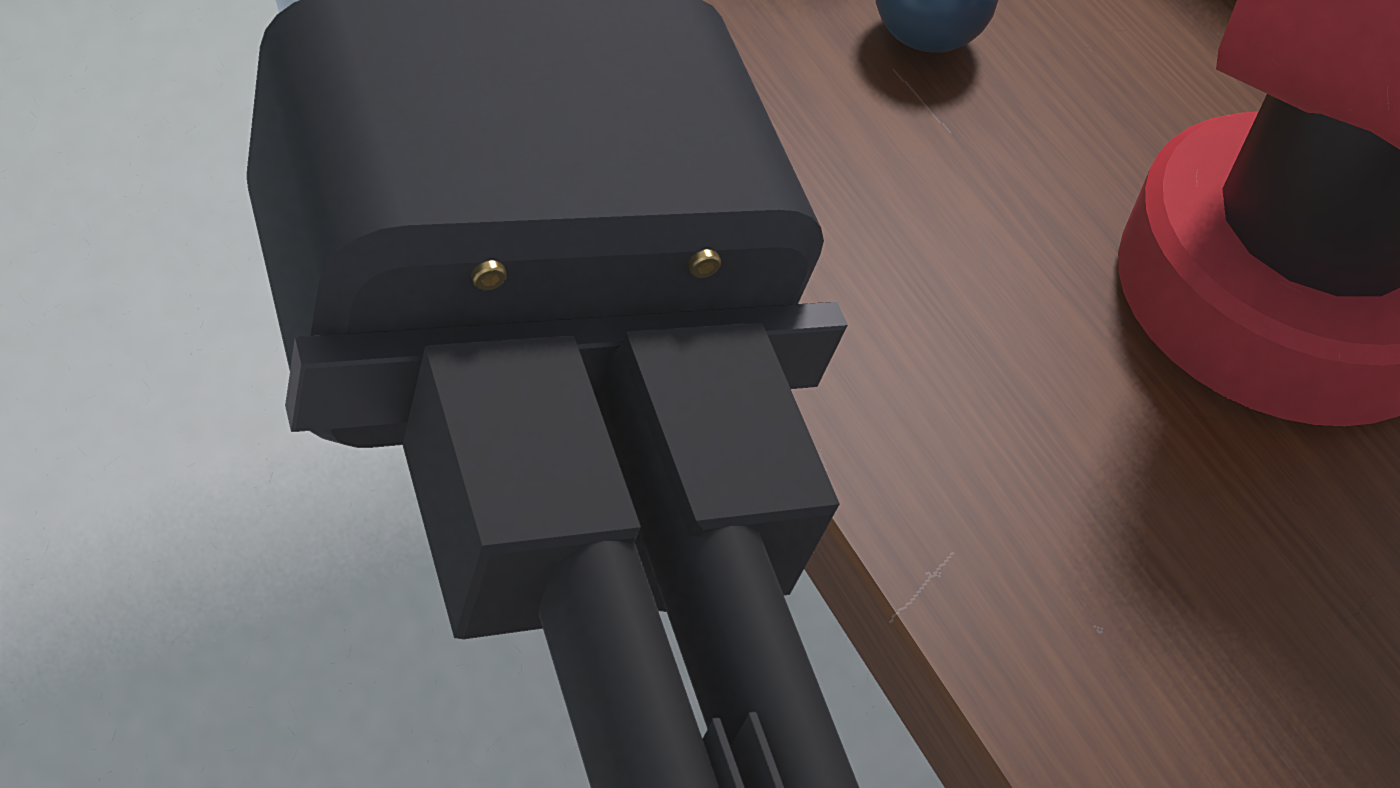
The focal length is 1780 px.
Say which is more distant from the camera: the spot at pixel 244,287 or the spot at pixel 1190,220.
Answer: The spot at pixel 244,287.
1 m: is the spot at pixel 1243,106 farther than that from the camera?
Answer: No.
i need the depth for the spot at pixel 1187,184
Roughly is fine.
Answer: 0.53 m.
Depth estimate for the spot at pixel 1382,29, please. Roughly is fine.
Answer: 0.43 m.
Between the spot at pixel 1243,106 and the spot at pixel 458,373, how far is it? Roughly is fine.
Answer: 0.43 m.
What distance separates the spot at pixel 458,373 from the camera? Roughly is fine.
Answer: 0.25 m.
